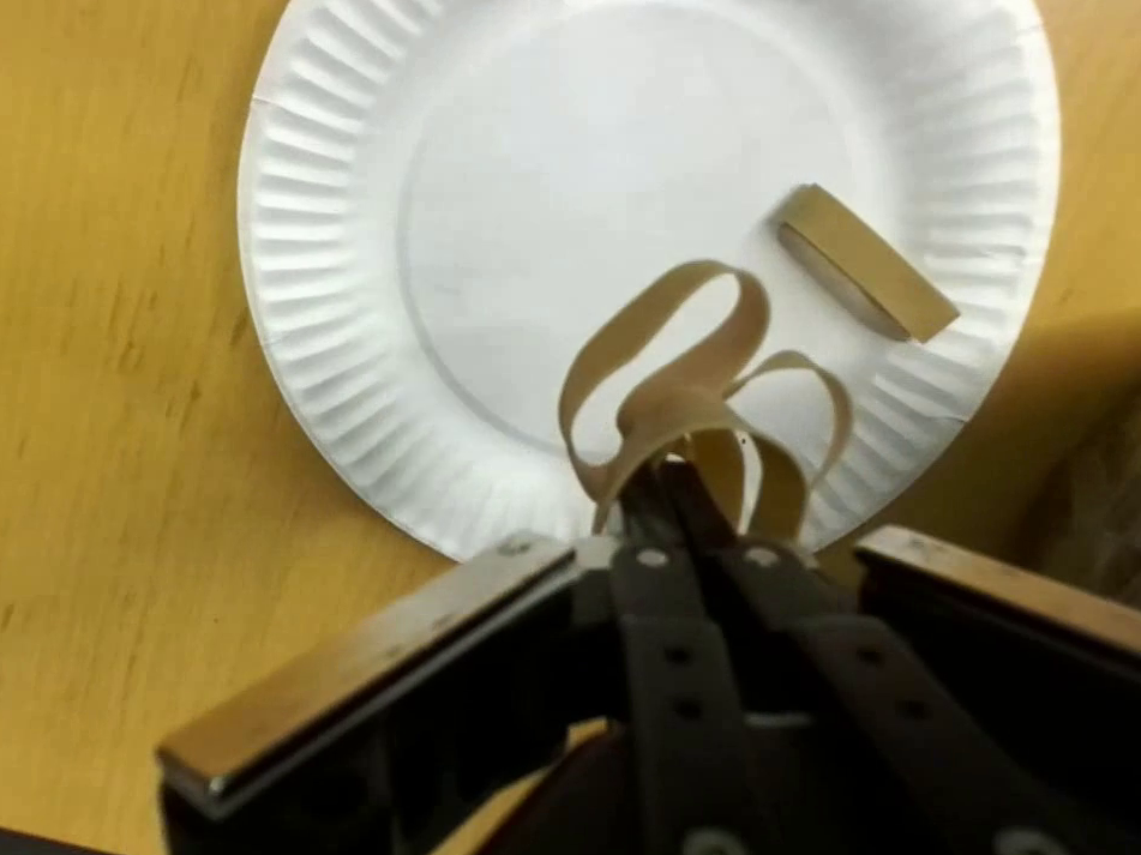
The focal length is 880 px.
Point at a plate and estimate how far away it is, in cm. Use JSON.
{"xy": [514, 151], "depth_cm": 24.7}
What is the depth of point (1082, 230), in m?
0.253
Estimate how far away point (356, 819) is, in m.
0.084
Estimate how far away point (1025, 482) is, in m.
0.285
